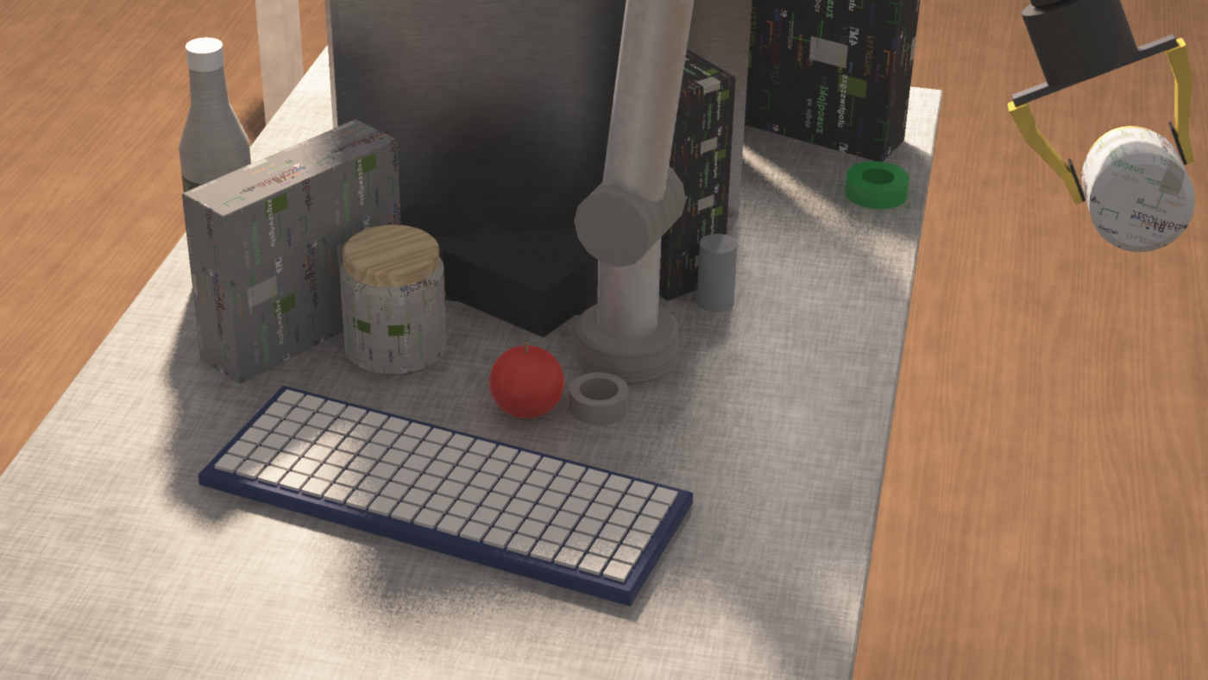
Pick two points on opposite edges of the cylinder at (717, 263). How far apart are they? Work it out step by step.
Physical size ≈ 6.9 cm
Edge pixels: (714, 312), (719, 234)
Size in the image = sqrt((719 - 714)^2 + (312 - 234)^2) = 78 px
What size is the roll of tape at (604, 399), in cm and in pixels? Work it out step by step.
Physical size ≈ 4.7 cm
Edge pixels: (569, 399), (627, 399)
Size in the image = 627 - 569 = 58 px
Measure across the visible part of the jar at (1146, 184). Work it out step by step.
Physical size ≈ 6.8 cm
Edge pixels: (1089, 211), (1183, 167)
Size in the image = sqrt((1183 - 1089)^2 + (211 - 167)^2) = 104 px
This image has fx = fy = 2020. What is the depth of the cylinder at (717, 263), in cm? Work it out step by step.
Depth = focal length * physical size / size in the image = 2020 * 6.9 / 78 = 178.7 cm
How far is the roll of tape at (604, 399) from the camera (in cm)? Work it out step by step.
Depth = focal length * physical size / size in the image = 2020 * 4.7 / 58 = 163.7 cm
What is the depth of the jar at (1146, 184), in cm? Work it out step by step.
Depth = focal length * physical size / size in the image = 2020 * 6.8 / 104 = 132.1 cm
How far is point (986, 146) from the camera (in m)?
3.506
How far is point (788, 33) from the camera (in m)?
1.994
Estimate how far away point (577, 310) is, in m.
1.768
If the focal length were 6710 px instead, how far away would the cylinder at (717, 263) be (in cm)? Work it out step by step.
Depth = focal length * physical size / size in the image = 6710 * 6.9 / 78 = 593.6 cm
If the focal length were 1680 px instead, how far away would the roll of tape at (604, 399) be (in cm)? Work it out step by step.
Depth = focal length * physical size / size in the image = 1680 * 4.7 / 58 = 136.1 cm
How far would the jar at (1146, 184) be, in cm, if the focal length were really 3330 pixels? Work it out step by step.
Depth = focal length * physical size / size in the image = 3330 * 6.8 / 104 = 217.7 cm
